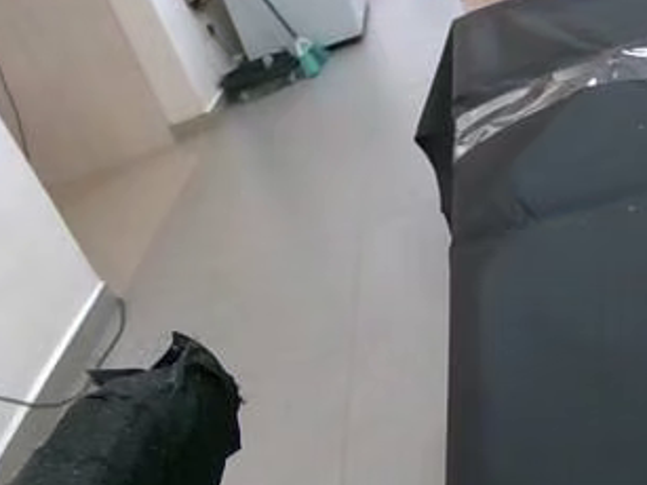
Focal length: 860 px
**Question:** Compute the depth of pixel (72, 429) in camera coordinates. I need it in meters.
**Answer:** Approximately 0.08 m.

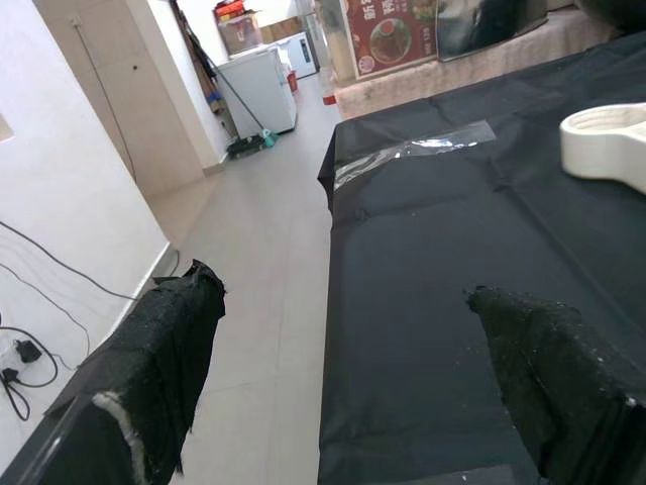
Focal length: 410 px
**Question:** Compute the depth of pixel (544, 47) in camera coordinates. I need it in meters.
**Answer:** Approximately 0.86 m.

